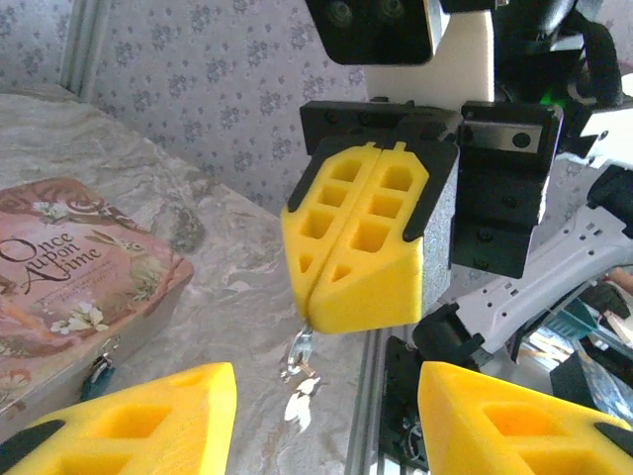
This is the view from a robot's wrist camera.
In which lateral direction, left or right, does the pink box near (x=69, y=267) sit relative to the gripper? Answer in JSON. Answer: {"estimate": "left"}
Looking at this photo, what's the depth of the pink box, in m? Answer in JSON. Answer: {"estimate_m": 0.328}
